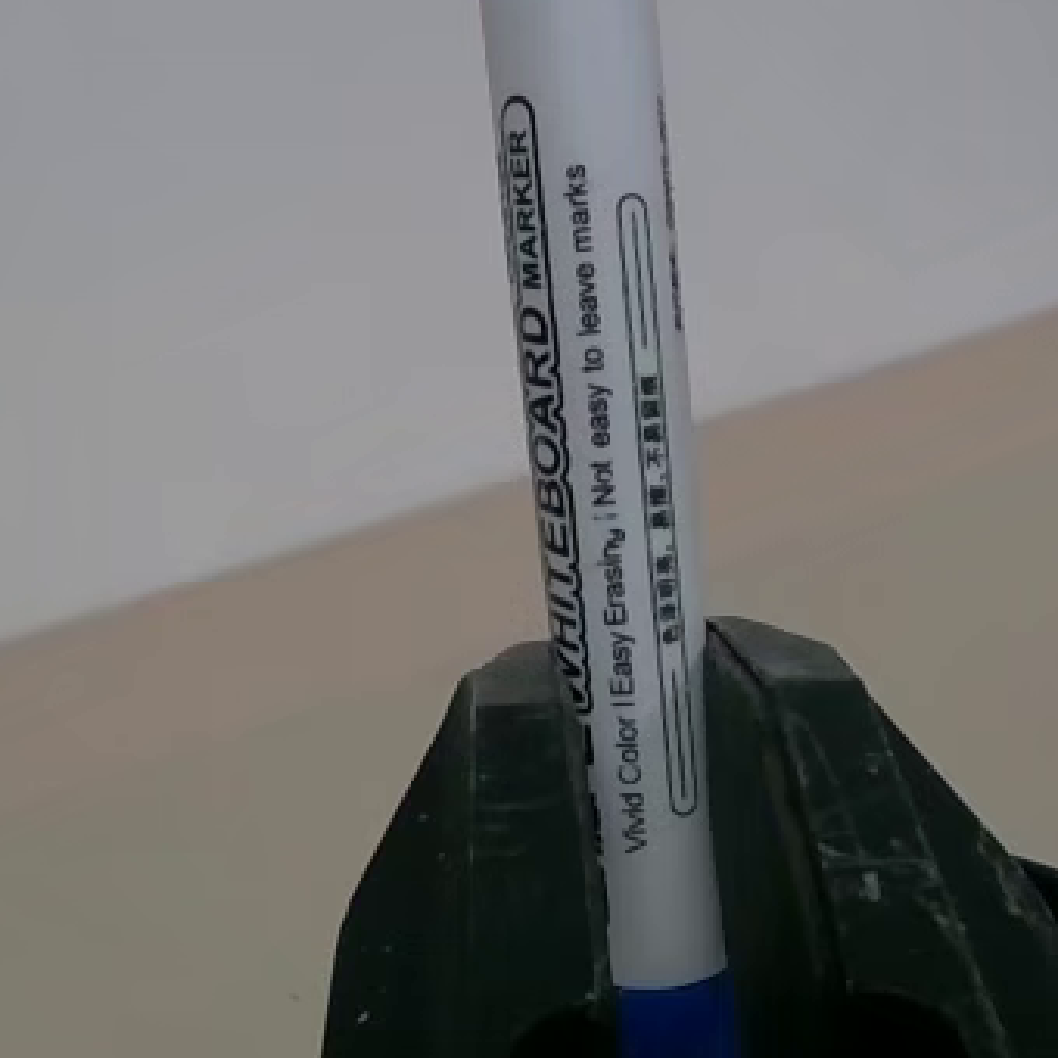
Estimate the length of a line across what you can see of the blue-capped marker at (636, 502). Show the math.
Actual span ≈ 1.1 cm
Opposite edges: (541, 511), (693, 497)
Span in the image = √((693 - 541)² + (511 - 497)²) = 153 px
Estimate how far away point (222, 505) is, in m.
0.583
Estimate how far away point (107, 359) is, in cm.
54.4
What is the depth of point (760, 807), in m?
0.074
